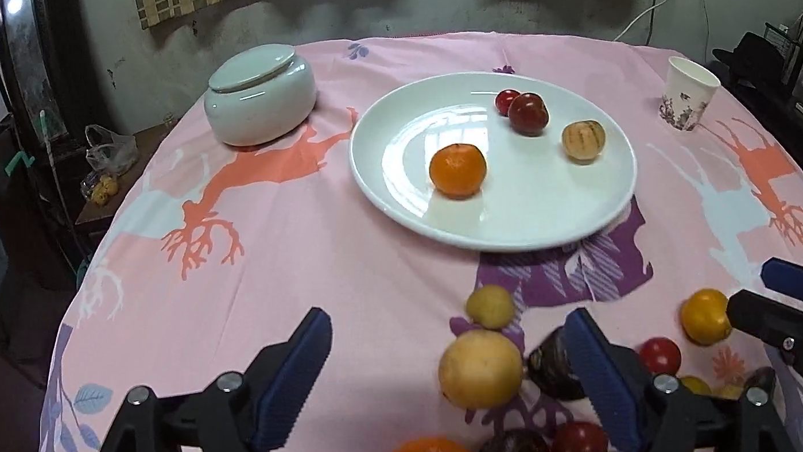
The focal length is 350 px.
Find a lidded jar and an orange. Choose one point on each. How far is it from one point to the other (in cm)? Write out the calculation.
Lidded jar: at (260, 102), depth: about 31.5 cm
Orange: at (456, 169), depth: about 26.3 cm
Gap across the image: about 21.6 cm
Depth gap = 31.5 - 26.3 = 5.2 cm
Straight-line distance = sqrt(gap across the image^2 + depth gap^2) = sqrt(21.6^2 + 5.2^2) = 22.2 cm
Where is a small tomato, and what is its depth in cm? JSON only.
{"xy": [505, 100], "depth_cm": 35.7}
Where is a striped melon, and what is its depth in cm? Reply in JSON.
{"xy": [584, 142], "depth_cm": 29.7}
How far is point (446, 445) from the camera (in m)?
0.14
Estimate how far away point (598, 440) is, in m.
0.14
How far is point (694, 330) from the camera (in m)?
0.19
